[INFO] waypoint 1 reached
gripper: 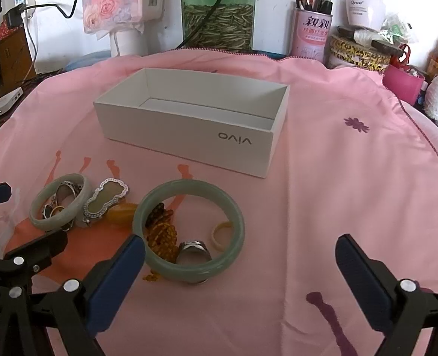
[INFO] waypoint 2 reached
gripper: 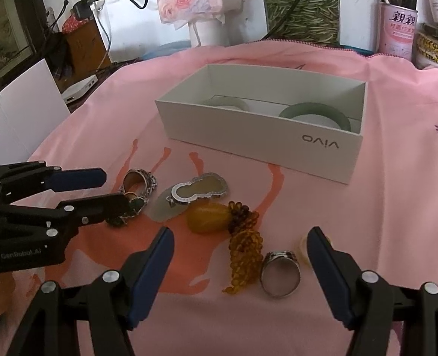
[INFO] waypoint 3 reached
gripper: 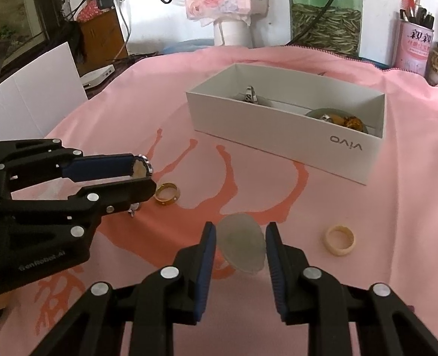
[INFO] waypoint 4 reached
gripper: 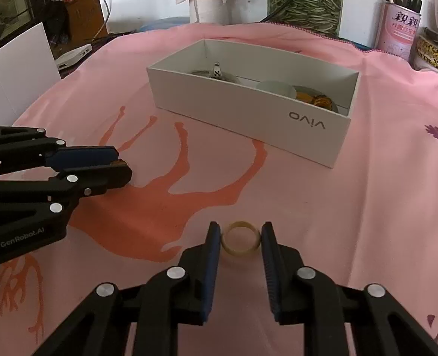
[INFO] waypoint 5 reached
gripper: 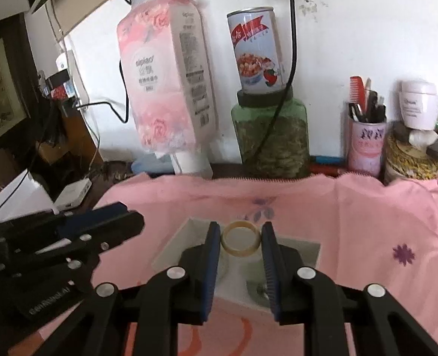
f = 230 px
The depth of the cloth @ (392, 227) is 0.25 m.
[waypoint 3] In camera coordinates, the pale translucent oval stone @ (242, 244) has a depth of 0.12 m.
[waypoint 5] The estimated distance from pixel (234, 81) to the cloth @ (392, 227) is 0.35 m.
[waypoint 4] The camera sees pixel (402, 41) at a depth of 0.21 m.
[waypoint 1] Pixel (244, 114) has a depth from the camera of 0.25 m.
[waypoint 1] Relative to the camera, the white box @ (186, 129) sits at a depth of 0.18 m.
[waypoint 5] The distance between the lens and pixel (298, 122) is 0.31 m.
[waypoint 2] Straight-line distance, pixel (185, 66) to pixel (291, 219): 0.32 m.
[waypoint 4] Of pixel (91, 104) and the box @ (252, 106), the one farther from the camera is pixel (91, 104).
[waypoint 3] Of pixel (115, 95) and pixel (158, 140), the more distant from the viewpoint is pixel (115, 95).
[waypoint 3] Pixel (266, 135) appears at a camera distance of 0.19 m.
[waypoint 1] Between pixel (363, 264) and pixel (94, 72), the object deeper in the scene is pixel (94, 72).
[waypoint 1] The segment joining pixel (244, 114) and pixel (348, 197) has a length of 0.14 m.
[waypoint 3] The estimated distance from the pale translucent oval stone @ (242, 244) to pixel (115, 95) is 0.37 m.
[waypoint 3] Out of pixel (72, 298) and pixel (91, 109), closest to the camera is pixel (72, 298).
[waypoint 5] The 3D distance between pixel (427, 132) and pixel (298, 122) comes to 0.20 m.
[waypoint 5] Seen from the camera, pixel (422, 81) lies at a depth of 0.20 m.
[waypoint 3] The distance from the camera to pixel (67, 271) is 0.15 m.
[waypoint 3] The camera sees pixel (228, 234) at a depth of 0.12 m.
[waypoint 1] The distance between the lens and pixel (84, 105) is 0.29 m.
